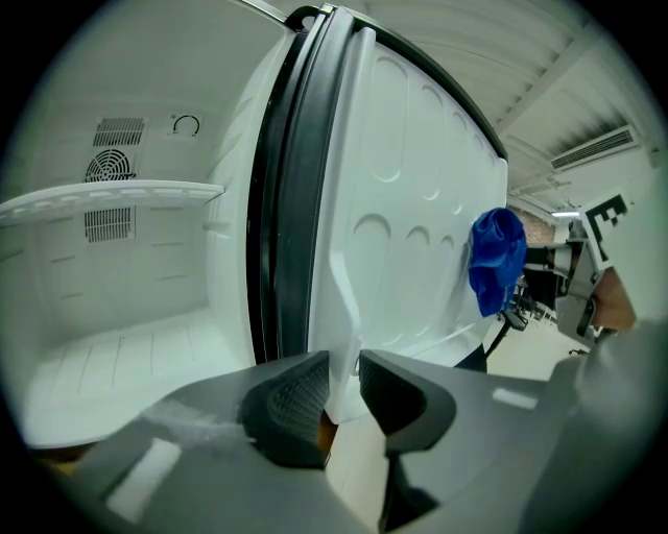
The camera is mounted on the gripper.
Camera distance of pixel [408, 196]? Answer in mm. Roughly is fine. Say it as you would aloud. one hundred thirty-seven millimetres
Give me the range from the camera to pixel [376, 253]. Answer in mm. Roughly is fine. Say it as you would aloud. one hundred forty-one millimetres
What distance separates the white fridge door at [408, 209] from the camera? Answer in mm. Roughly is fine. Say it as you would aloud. one hundred forty-one millimetres
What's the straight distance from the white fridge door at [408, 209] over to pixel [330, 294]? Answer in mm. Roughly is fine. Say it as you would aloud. one hundred twelve millimetres
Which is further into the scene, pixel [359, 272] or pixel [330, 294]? pixel [359, 272]
